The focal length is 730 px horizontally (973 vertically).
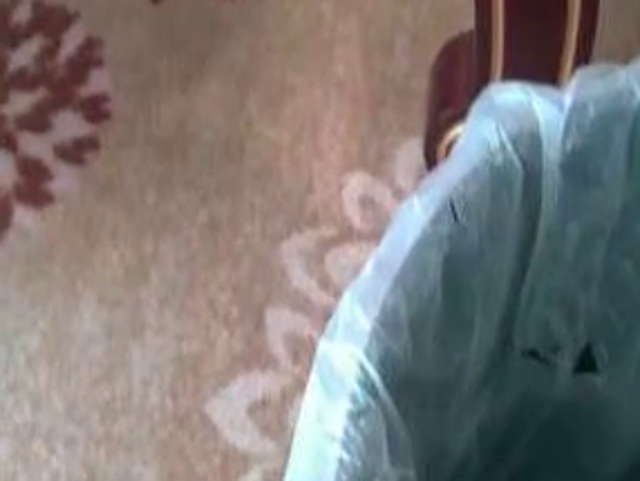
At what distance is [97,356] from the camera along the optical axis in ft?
1.712

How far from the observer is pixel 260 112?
0.644 meters

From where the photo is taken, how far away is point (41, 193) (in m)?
0.615

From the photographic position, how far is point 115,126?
65.0 cm

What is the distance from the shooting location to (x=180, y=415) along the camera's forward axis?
495 mm

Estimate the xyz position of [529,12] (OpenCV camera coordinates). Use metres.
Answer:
(0.118, -0.096, 0.413)

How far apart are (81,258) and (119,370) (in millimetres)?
88

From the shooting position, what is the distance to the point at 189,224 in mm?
581

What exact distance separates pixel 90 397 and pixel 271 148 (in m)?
0.217

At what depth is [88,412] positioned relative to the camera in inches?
19.70

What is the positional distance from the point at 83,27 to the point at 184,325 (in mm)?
315

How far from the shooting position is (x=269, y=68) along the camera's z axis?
0.675 m

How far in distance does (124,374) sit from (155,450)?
2.09 inches

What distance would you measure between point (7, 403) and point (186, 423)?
0.135 m

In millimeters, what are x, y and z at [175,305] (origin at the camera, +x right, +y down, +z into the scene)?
(-106, 37, 540)

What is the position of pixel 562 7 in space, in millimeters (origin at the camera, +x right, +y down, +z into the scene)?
(135, -96, 407)

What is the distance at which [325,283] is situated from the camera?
20.98 inches
